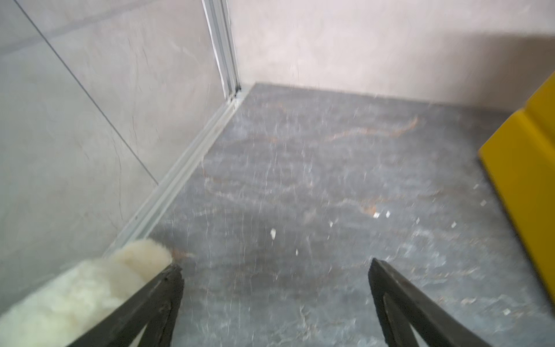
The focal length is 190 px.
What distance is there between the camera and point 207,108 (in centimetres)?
43.9

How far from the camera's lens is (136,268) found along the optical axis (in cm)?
17.9

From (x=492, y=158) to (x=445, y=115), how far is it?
0.417 feet

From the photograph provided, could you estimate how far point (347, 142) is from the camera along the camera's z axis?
32.4cm

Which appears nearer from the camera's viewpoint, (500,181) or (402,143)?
(500,181)

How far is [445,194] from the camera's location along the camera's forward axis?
0.835 ft

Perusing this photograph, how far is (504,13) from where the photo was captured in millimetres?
291

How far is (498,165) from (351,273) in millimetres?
238

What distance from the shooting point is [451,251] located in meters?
0.211

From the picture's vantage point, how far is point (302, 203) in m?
0.256

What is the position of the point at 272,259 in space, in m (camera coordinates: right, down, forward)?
(-0.005, 0.097, 0.215)

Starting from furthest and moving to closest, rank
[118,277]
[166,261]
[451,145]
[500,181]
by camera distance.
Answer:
[451,145] → [500,181] → [166,261] → [118,277]

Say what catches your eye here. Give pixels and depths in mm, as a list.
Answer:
- white plush toy [89,294]: 120 mm

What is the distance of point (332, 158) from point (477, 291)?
0.201m

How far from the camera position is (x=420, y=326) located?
0.211 ft

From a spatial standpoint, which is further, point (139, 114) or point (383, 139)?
point (383, 139)

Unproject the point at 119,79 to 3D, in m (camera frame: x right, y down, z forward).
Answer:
(-0.210, -0.108, 0.259)

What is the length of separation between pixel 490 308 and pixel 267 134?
325mm
